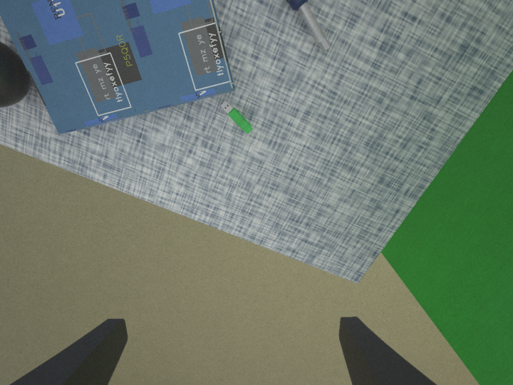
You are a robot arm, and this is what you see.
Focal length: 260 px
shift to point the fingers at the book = 4.9 inches left / 5.1 inches up
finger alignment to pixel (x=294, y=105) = 2.0 inches right / 3.5 inches up
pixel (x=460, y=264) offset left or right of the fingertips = 12.2 inches right
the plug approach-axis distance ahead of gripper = 8.5 inches
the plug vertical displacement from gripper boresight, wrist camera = 2.9 inches up
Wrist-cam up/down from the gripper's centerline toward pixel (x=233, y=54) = Up
